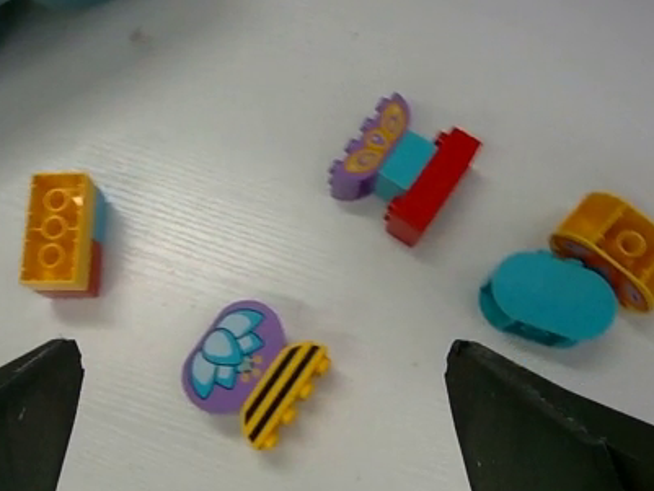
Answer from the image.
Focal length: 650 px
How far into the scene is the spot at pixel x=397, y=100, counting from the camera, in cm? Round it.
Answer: 37
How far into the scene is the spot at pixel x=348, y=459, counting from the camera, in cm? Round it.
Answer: 34
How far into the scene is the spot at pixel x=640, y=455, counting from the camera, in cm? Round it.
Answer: 8
